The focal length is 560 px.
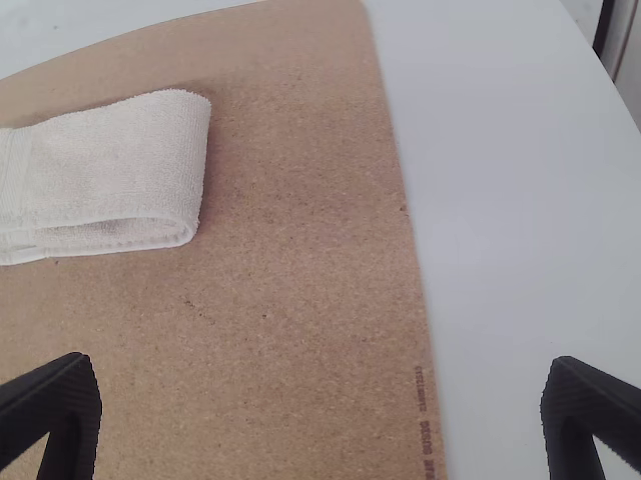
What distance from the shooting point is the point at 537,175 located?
0.319m

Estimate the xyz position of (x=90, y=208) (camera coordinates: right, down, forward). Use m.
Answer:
(-0.139, -0.026, 0.296)

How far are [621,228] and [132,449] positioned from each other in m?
0.311

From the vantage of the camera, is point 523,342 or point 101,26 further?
point 101,26

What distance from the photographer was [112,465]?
10.20 inches

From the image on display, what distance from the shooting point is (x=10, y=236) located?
311 mm

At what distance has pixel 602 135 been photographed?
1.077ft

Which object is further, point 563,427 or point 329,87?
point 329,87

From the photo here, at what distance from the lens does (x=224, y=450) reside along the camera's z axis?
259mm

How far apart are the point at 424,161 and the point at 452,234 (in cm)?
5.4

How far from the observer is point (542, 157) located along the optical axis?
325 millimetres

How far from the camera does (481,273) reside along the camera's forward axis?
0.959 feet

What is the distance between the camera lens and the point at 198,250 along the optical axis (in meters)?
0.319

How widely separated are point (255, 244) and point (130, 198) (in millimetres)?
78

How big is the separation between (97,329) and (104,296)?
2.2 cm

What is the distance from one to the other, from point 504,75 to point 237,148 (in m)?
0.196

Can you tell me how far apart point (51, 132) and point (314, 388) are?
249 mm

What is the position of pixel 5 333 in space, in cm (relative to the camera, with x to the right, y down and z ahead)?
(-21.8, 5.5, 30.8)

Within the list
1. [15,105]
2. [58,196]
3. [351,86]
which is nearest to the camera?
[58,196]

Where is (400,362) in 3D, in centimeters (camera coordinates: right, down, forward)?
(3.6, 5.6, 27.3)

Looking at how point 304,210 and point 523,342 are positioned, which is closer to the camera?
point 523,342

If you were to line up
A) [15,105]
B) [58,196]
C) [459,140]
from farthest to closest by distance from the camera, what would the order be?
1. [15,105]
2. [459,140]
3. [58,196]

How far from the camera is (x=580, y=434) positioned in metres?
0.085
